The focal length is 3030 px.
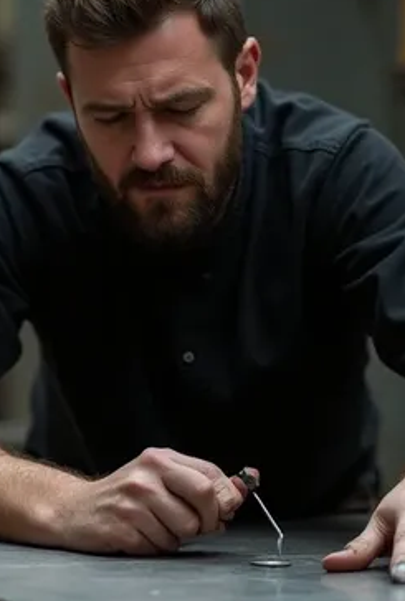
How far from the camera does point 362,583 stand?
2.37 metres

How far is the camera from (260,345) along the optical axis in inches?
126

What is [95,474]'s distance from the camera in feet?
11.0

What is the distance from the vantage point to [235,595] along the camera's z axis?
89.6 inches

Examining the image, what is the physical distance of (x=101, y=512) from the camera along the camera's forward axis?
261 cm

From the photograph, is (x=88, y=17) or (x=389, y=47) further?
(x=389, y=47)

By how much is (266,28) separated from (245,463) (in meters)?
4.00

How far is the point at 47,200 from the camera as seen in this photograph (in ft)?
10.6

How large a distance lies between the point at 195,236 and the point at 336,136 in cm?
22

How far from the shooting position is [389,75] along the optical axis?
7.12m

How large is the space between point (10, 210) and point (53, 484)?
0.54 meters

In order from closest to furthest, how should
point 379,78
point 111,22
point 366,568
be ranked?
1. point 366,568
2. point 111,22
3. point 379,78

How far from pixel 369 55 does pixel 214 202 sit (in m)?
4.16

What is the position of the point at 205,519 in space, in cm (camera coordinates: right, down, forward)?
(0, 19, 256)

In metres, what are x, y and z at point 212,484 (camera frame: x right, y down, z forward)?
(0.01, 0.15, 2.53)

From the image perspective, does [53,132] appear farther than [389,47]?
No

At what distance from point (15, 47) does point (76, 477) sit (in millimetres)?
5375

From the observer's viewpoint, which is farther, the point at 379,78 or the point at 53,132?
the point at 379,78

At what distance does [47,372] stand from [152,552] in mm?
845

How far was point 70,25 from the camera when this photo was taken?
2.98 meters

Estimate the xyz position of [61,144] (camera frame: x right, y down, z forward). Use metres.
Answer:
(-0.15, -0.17, 3.30)

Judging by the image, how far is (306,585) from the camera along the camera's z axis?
235 cm

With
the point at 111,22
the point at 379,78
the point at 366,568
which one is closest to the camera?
the point at 366,568
